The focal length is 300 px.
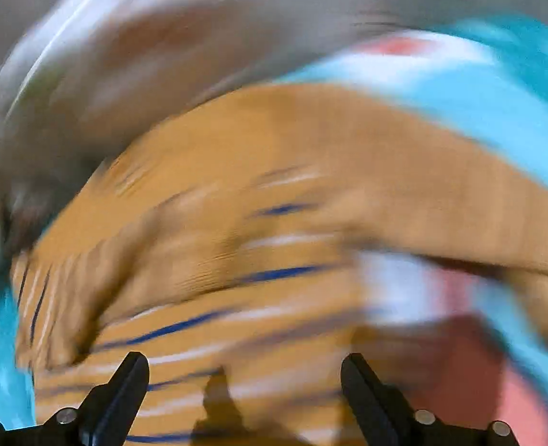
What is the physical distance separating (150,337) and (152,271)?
0.047 meters

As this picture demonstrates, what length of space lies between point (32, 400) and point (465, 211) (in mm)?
439

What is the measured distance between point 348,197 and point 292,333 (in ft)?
0.234

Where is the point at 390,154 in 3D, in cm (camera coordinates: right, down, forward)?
(6.2, -3.8, 14.6)

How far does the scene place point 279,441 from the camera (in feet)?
0.328

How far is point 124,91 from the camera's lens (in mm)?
254

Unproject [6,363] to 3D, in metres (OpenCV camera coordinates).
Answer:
(-0.419, 0.199, 0.277)

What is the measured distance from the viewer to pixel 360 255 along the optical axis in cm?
13.2

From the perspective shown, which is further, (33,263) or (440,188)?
(33,263)

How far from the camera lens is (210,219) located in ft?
0.614

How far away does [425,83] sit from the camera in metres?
0.170

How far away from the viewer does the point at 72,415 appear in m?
0.054

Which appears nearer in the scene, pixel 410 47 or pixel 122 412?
pixel 122 412

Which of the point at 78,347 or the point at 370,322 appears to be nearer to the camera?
the point at 370,322

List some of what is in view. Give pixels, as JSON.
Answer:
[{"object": "shirt", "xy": [250, 281]}]

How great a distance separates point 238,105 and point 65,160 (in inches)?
12.18

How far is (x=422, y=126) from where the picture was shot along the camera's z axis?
0.470 feet

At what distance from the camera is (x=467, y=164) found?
122 mm
